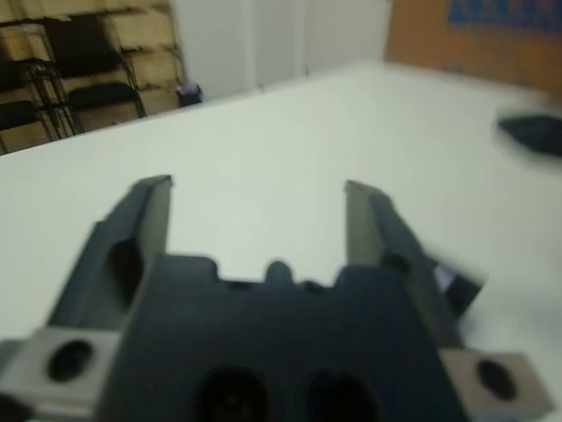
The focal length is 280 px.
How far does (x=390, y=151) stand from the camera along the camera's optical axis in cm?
48.6

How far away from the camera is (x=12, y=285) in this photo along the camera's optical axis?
0.801 ft

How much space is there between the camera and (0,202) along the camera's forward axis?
1.143 feet

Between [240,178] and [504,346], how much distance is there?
32.3cm

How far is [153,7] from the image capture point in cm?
214.7

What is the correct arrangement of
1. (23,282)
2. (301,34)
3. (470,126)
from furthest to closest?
(301,34) > (470,126) > (23,282)

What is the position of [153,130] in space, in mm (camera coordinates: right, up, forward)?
(-255, 160, 547)

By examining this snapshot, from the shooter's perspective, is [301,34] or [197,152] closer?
[197,152]

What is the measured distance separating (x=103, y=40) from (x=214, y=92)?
37.63 inches

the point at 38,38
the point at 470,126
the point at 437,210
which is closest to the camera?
the point at 437,210

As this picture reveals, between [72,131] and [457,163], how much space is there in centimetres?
248.3

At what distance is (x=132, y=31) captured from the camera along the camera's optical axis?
2.128m

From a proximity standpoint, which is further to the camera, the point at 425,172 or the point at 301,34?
the point at 301,34

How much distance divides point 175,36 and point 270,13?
0.849 meters

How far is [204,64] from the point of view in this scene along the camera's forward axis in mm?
2491

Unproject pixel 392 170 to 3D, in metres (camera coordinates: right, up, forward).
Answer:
(0.163, 0.060, 0.434)

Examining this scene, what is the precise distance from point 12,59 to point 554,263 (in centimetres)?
264.4

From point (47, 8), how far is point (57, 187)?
2320 millimetres

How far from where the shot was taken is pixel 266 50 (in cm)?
259.7

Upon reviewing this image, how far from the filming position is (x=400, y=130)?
1.812ft

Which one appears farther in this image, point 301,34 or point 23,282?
point 301,34

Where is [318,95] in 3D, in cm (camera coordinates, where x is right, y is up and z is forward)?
(9.5, 29.9, 74.2)

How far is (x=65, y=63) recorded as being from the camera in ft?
6.185
